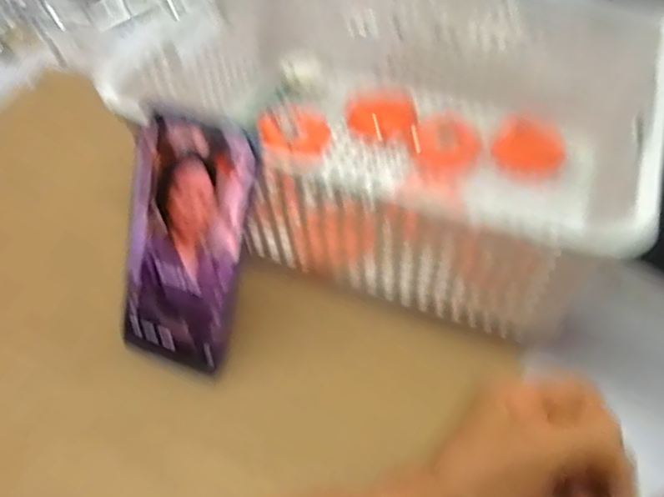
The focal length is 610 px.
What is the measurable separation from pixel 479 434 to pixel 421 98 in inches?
14.30

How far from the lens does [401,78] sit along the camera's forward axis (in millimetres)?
583

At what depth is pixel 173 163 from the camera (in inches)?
14.53

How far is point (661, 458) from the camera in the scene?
0.369 m

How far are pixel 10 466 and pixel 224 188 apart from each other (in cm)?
22.4

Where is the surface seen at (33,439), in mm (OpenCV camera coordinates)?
(-196, 126, 404)

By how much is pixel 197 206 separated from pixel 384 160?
21.8cm

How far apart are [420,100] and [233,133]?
26.8cm

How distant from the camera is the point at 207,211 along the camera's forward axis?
0.369m

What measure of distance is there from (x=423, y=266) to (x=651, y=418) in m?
0.171

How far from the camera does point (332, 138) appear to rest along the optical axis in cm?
54.7

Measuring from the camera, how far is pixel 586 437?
0.937ft

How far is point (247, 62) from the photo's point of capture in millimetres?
565

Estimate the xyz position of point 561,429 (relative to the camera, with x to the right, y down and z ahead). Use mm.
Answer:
(108, 85, 288)

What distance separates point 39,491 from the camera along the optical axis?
1.242ft

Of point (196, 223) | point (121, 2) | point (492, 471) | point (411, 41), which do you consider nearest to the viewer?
point (492, 471)

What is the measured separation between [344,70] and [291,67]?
0.176 feet

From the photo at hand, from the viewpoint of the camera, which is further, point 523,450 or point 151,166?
point 151,166

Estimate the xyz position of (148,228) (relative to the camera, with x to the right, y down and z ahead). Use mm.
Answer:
(-117, -13, 389)

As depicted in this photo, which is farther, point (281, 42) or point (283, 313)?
point (281, 42)

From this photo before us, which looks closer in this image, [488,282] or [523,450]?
[523,450]

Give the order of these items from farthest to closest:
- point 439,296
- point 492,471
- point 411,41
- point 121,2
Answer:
1. point 121,2
2. point 411,41
3. point 439,296
4. point 492,471

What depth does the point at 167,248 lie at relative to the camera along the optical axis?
38.8cm
